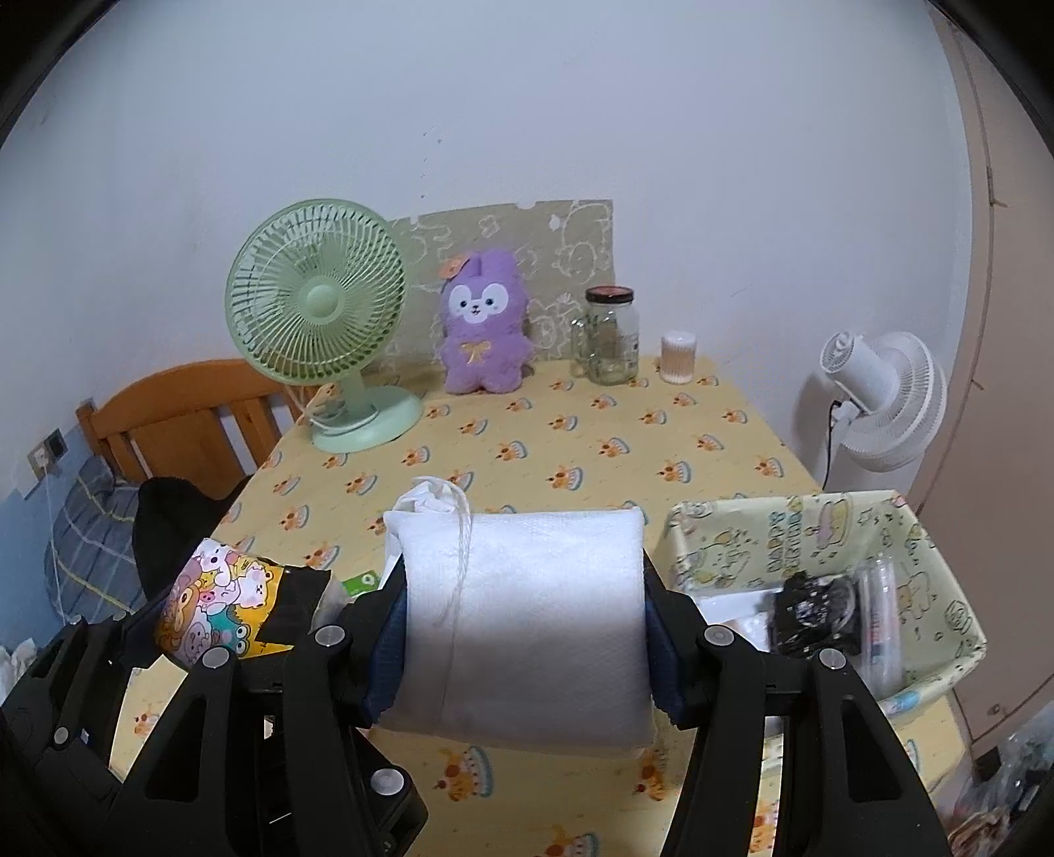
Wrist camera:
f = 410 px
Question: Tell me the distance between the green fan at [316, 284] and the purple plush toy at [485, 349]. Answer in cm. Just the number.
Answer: 27.2

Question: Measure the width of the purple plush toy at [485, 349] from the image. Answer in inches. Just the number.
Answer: 4.7

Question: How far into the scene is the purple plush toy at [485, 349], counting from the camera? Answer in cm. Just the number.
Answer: 57.4

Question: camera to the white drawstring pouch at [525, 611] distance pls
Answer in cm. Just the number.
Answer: 9.1

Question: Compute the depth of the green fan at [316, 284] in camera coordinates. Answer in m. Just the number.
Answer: 0.354

